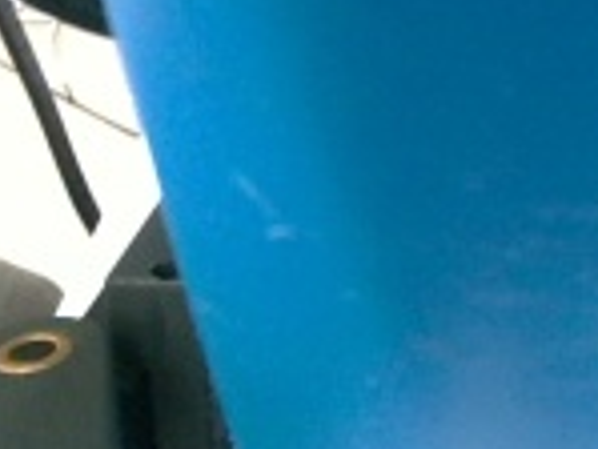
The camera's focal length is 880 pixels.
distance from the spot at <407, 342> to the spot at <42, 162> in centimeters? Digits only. 166.7
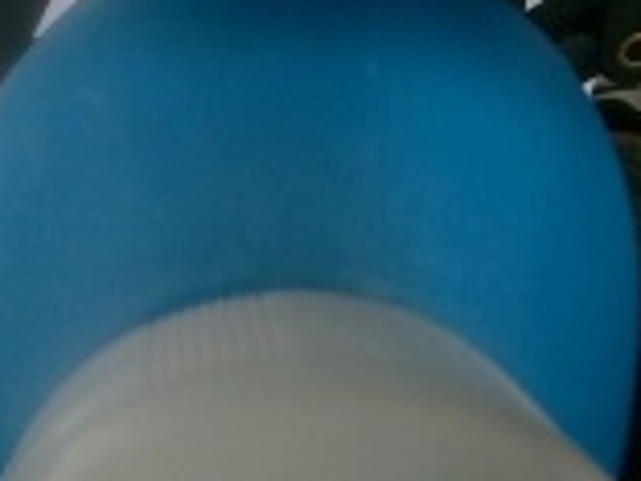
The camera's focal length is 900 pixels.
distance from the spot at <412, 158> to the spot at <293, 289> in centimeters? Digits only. 1.5
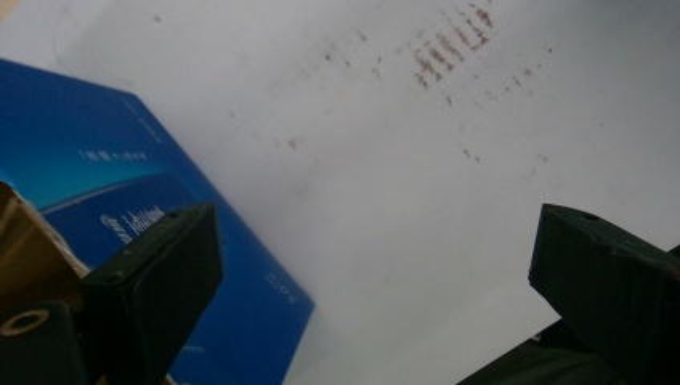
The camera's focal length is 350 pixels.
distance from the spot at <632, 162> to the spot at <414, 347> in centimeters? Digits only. 23.5
